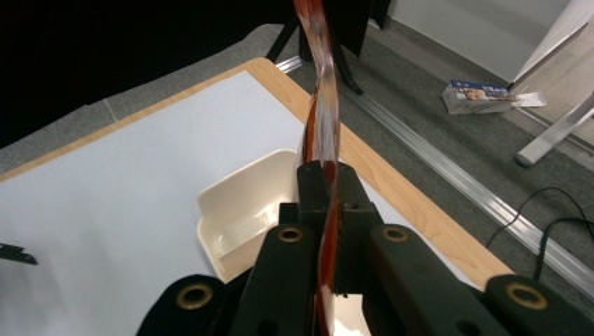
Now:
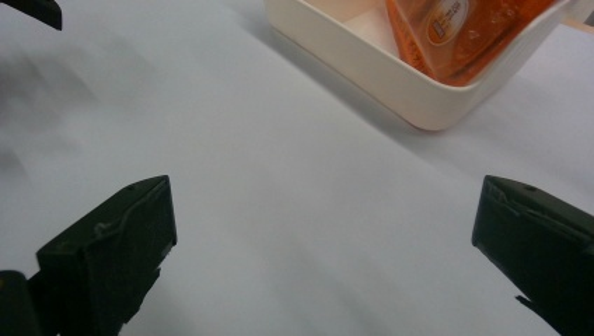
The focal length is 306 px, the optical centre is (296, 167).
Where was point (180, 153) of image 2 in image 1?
out of view
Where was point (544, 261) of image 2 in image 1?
on the gripper
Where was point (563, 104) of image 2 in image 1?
out of view
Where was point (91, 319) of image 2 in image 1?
on the gripper
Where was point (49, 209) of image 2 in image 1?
out of view
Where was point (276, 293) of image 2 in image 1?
out of view
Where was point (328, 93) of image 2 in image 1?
out of view
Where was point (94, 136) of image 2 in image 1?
out of view
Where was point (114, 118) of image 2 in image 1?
out of view
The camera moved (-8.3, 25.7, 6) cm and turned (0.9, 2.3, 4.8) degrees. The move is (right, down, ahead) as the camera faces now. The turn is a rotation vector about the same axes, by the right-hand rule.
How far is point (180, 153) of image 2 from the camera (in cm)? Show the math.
Same point in image 1: out of view, so can't triangulate
Depth by eye ~ 22.8 cm
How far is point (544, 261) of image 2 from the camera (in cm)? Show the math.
Same point in image 1: it moves with the camera, so can't triangulate
Depth by eye ~ 6.6 cm
